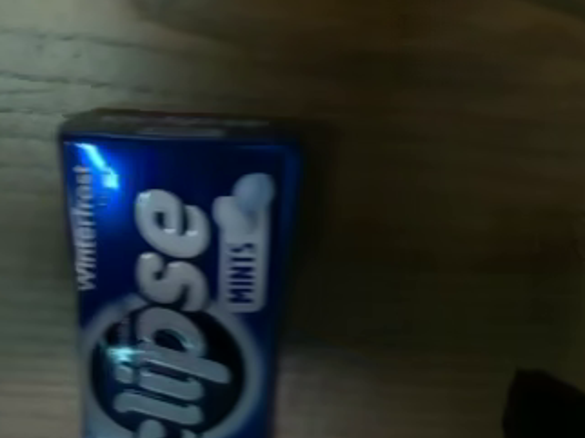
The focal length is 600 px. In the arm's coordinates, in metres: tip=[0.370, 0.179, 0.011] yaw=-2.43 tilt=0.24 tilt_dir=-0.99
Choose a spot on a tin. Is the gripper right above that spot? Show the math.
Tin: pixel (175, 337)
Where the gripper would land: (254, 368)
Gap right in the image ≈ -0.014 m
Gap up in the image ≈ 0.005 m
Image right, in the arm's axes = (cos(yaw), sin(yaw)) = (cos(-2.43), sin(-2.43)) = (-0.757, -0.653)
Image up, in the arm's axes = (-sin(yaw), cos(yaw)) = (0.653, -0.757)
Move = gap right × image right + gap up × image up = -0.014 × (-0.757, -0.653) + 0.005 × (0.653, -0.757) = (0.014, 0.005) m
Goal = tip + move = (0.370, 0.179) + (0.014, 0.005) = (0.384, 0.184) m
Distance to move = √(0.014² + 0.005²) = 0.015 m
Lined up (within 0.02 m)? 0.015 < 0.02, so yes
